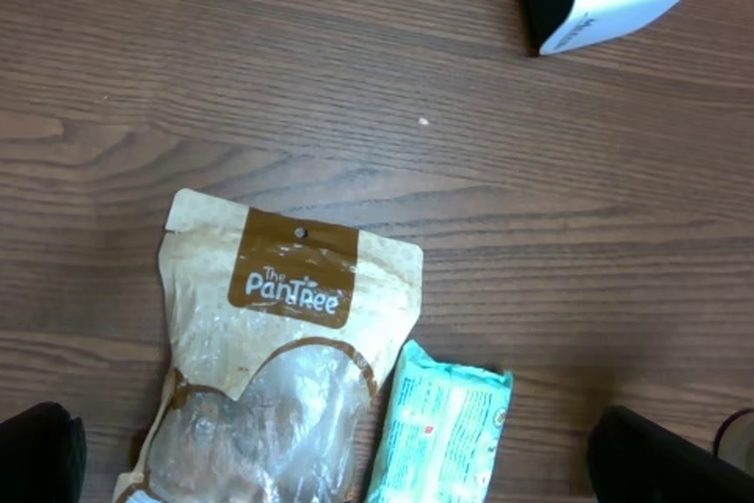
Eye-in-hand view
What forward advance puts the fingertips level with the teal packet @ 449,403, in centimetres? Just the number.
16.3

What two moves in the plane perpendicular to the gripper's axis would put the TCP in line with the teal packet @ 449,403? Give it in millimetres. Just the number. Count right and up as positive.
[77, -141]

